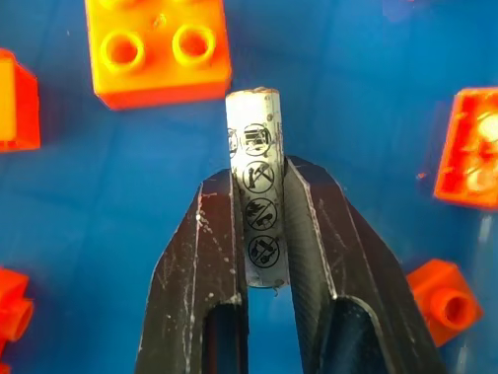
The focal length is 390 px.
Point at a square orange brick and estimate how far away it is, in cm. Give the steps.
Location: (158, 14)
Opposite edges: (89, 36), (226, 23)
Size in pixels = sqrt((226 - 89)^2 + (36 - 23)^2) = 138 px
Actual size: about 3.1 cm
Distance = focal length * actual size / size in pixels = 390 * 3.1 / 138 = 8.8 cm
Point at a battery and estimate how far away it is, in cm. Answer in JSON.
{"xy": [256, 218], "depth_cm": 9.5}
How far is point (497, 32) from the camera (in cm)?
11.6
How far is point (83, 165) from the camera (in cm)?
10.4
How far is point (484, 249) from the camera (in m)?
0.108
